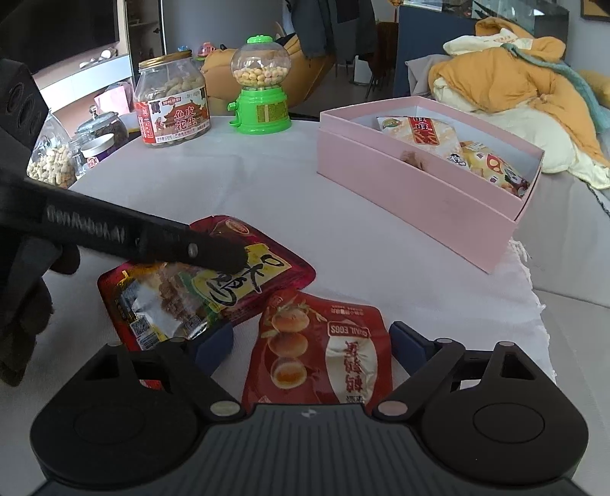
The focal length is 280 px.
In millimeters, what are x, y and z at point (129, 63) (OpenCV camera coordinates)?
(-1415, -1530, 1491)

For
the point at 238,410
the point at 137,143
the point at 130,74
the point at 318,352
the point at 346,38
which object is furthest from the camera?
the point at 130,74

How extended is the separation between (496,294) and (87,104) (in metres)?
2.440

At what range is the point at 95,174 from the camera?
0.323 metres

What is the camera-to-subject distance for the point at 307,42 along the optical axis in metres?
1.046

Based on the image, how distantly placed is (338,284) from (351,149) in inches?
5.02

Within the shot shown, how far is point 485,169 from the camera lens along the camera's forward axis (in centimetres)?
23.7

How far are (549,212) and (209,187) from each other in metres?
0.585

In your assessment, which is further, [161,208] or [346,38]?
[346,38]

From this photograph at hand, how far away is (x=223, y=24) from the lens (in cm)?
250.8

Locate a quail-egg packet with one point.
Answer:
[320, 351]

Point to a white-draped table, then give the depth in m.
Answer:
(305, 210), 0.244 m

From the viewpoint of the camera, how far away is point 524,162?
26.2cm

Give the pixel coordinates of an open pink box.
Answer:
[419,190]

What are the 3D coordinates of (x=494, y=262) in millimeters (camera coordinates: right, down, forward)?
(140, 3, 182)

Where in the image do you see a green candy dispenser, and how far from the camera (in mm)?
(262,107), 360 mm

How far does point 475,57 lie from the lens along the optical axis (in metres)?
0.650

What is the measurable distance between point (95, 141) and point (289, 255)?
1.897ft

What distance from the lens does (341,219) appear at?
235 mm

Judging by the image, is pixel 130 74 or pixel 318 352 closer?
pixel 318 352

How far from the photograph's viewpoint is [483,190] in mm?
165
